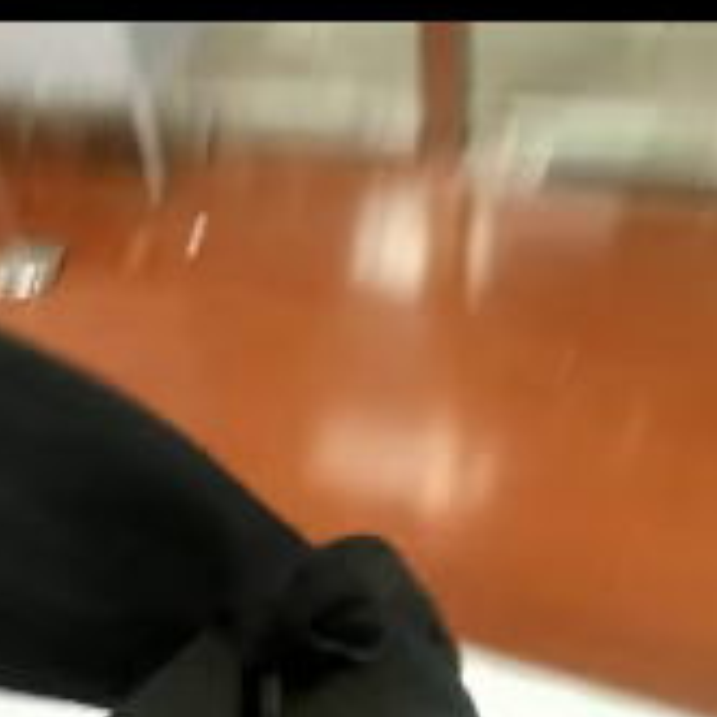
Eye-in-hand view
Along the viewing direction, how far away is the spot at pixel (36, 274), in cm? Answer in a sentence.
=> From where the picture was taken, the spot at pixel (36, 274) is about 307.0 cm away.
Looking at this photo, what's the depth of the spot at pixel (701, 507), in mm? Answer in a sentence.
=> Along the camera's viewing axis, the spot at pixel (701, 507) is 2145 mm out.
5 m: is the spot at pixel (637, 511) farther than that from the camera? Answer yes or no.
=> No
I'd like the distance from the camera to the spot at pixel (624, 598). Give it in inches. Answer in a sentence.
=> The range from the camera to the spot at pixel (624, 598) is 77.3 in.
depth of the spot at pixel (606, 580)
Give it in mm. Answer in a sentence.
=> From the lens, the spot at pixel (606, 580) is about 2001 mm away.
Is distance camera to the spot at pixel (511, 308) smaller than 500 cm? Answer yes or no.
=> Yes
